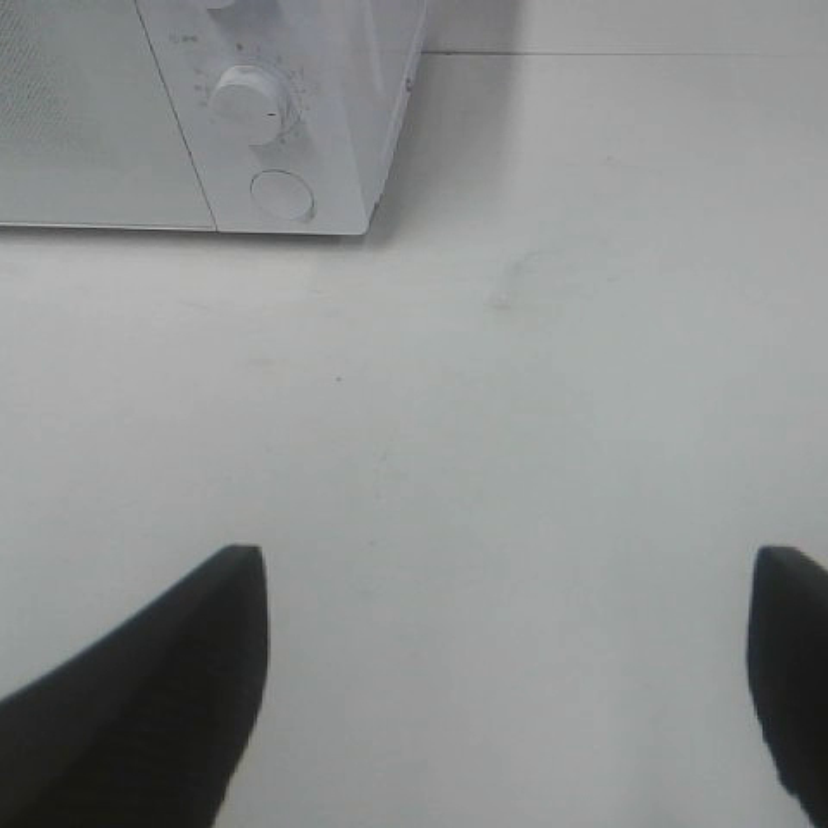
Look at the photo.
Q1. The gripper should point straight at the microwave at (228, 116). How far must it move in each in-plane direction in centimetres? No need to be exact. Format: JSON Positive means right and down.
A1. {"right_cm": -14, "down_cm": -4}

Q2. Estimate how much forward motion is left before the fingertips draw even with the microwave. Give it in centimetres. No need to be exact. Format: JSON
A2. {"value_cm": 37}

